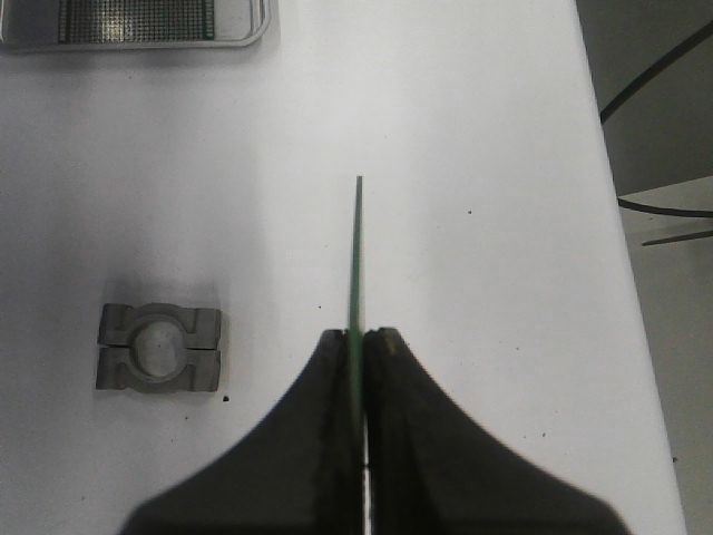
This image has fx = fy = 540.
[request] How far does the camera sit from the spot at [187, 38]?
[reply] Roughly 29.0 cm
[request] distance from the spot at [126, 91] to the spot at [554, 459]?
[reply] Roughly 28.0 cm
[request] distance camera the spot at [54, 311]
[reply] Roughly 25.7 cm
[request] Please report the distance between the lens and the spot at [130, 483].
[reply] Roughly 24.3 cm
